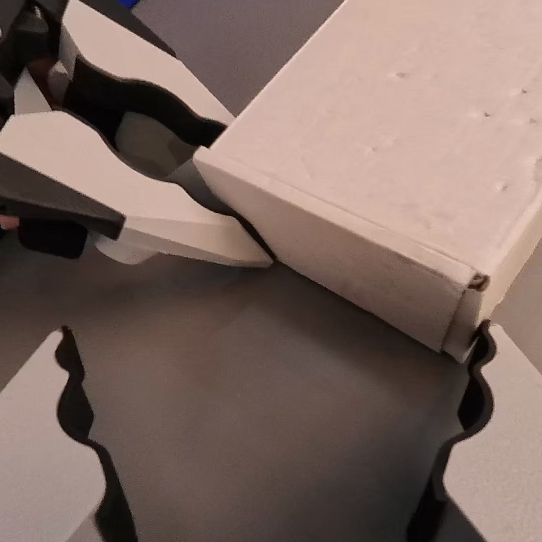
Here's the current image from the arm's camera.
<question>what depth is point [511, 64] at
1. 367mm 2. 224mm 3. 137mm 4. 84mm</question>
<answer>3</answer>
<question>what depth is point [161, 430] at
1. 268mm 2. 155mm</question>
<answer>2</answer>
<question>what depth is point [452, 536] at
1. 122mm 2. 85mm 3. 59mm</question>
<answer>3</answer>
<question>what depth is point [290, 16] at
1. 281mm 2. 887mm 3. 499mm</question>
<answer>1</answer>
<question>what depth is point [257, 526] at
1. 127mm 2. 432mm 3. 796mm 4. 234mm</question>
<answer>1</answer>
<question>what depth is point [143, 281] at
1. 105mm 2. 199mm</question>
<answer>2</answer>
